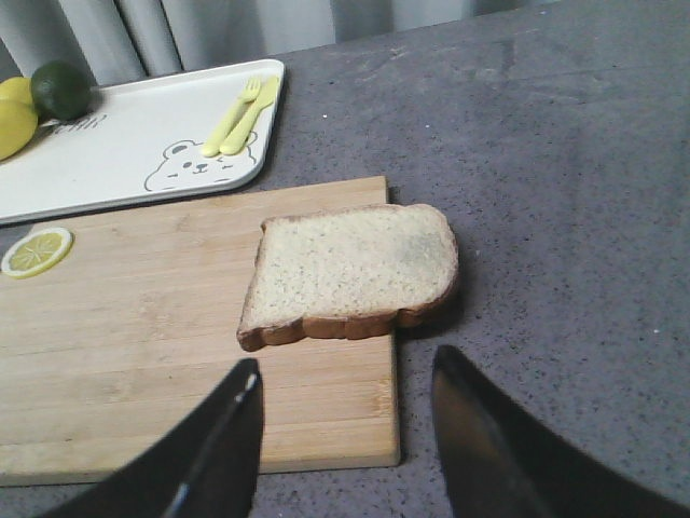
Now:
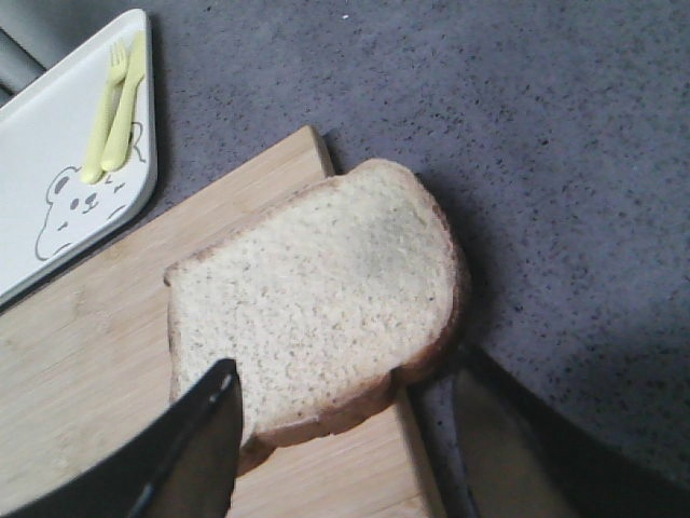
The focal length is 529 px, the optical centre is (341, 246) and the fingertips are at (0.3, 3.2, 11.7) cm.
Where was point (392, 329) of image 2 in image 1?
[407, 291]
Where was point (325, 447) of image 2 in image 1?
[338, 344]
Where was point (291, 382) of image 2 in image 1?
[334, 299]
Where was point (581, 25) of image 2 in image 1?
[572, 186]
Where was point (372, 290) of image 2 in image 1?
[401, 269]
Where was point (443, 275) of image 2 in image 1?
[446, 273]
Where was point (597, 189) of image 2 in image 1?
[547, 272]
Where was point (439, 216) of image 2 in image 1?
[454, 245]
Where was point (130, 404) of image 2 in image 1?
[207, 290]
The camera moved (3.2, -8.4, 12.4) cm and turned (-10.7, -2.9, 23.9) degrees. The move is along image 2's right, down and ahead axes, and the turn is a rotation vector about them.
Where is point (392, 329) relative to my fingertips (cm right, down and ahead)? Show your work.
Match in image 1: (407, 291)
Lens distortion: small
Without the rotation = (407, 291) rotated by (10.7, 2.9, -23.9) degrees = (426, 158)
Parallax in y = 158 − 329 = -171 px
Pixels from centre = 158 − 246 = -88 px
Depth = (focal length × move down − pixels from centre × move ahead) ÷ parallax = (529 × (-8.4) − (-88) × 12.4) ÷ (-171) = (-4443.6 − (-1091.2)) ÷ (-171) = -3352.4 ÷ (-171) = 19.6 cm
Right of the camera = (x − centre x) × depth ÷ focal length = (392 − 341) × 19.6 ÷ 529 = 1.9 cm
Down from the camera = (y − centre y) × depth ÷ focal length = (329 − 246) × 19.6 ÷ 529 = 3.1 cm
From the fingertips = (right, down, depth) − fingertips = (1.9, 3.1, 19.6) − (0.3, 3.2, 11.7) = (1.6, -0.1, 7.9) cm
Would the fingertips close on that exact spot? no
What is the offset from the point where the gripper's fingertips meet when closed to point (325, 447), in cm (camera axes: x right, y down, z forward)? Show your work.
Match in image 1: (338, 344)
Lens distortion: small
Without the rotation = (338, 344) rotated by (10.7, 2.9, -23.9) degrees = (383, 234)
Parallax in y = 234 − 447 = -213 px
Pixels from centre = 234 − 246 = -12 px
Depth = (focal length × move down − pixels from centre × move ahead) ÷ parallax = (529 × (-8.4) − (-12) × 12.4) ÷ (-213) = (-4443.6 − (-148.8)) ÷ (-213) = -4294.8 ÷ (-213) = 20.2 cm
Right of the camera = (x − centre x) × depth ÷ focal length = (325 − 341) × 20.2 ÷ 529 = -0.6 cm
Down from the camera = (y − centre y) × depth ÷ focal length = (447 − 246) × 20.2 ÷ 529 = 7.7 cm
From the fingertips = (right, down, depth) − fingertips = (-0.6, 7.7, 20.2) − (0.3, 3.2, 11.7) = (-0.9, 4.5, 8.5) cm
Would the fingertips close on that exact spot? no
